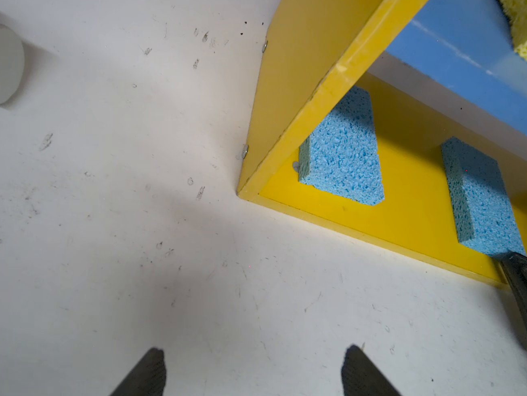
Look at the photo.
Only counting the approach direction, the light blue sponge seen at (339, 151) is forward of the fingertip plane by 6.4in.
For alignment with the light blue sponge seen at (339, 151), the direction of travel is right.
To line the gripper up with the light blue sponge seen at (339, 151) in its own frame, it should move 3.0in to the right and 0.8in up.
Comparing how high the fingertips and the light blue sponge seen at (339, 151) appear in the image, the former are lower.
